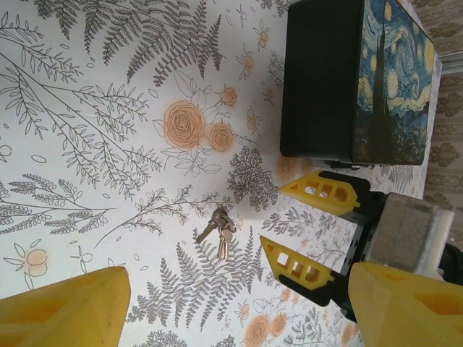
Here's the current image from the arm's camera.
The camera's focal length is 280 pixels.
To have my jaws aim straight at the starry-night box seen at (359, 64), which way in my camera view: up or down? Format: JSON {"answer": "up"}
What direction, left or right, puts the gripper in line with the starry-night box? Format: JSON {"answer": "right"}
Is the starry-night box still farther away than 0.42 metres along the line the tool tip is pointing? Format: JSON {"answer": false}
